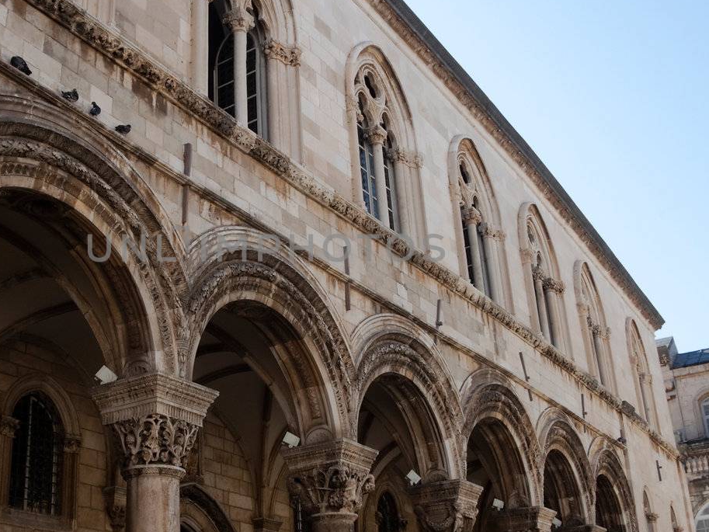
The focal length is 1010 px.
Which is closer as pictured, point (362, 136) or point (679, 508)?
point (362, 136)

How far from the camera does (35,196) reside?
788cm

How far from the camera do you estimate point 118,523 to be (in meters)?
12.1

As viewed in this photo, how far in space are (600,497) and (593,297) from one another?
5124mm

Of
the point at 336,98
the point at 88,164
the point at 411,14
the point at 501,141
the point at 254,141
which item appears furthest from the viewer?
the point at 501,141

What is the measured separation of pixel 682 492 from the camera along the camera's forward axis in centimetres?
2572

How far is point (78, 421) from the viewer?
12047mm

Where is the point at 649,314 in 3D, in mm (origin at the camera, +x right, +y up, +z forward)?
(7925, -1310, 28133)

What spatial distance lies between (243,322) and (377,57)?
5.33 m

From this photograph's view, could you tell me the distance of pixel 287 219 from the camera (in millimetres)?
11056

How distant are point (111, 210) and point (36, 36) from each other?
1.60m

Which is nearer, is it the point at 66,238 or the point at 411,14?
the point at 66,238

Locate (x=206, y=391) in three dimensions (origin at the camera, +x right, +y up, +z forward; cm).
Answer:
(-130, -110, 880)

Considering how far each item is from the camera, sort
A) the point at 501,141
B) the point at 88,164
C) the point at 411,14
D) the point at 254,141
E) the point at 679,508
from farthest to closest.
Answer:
the point at 679,508 > the point at 501,141 > the point at 411,14 > the point at 254,141 > the point at 88,164

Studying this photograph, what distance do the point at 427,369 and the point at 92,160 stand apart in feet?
19.9

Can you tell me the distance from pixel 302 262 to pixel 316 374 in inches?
48.0

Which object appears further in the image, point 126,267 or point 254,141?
point 254,141

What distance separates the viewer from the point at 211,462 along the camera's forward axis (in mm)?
14018

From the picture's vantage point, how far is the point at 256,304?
10.3 m

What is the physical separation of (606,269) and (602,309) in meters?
1.52

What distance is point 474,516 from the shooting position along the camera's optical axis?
12.9m

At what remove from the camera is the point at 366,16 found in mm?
14828

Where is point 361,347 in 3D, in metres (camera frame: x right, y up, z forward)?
(0.07, -0.93, 11.62)
